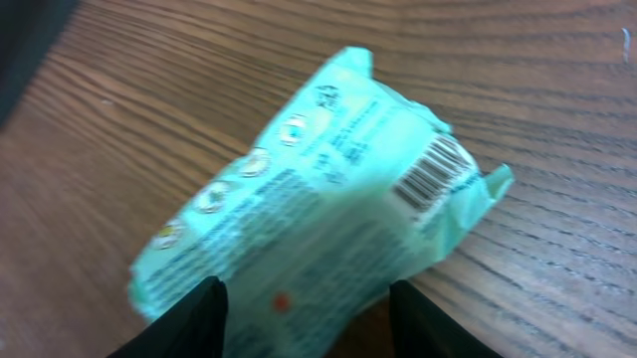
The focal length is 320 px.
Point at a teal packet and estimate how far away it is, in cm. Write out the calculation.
Pixel: (354, 195)
Endpoints: (242, 158), (382, 297)
Span in pixels = √((382 − 242)² + (297 − 158)²) = 197 px
Real span ≈ 6.7 cm
Distance = focal length × real span / span in pixels = 320 × 6.7 / 197 = 10.9 cm
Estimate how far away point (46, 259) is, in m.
0.170
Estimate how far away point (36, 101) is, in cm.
21.1
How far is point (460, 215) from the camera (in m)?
0.093
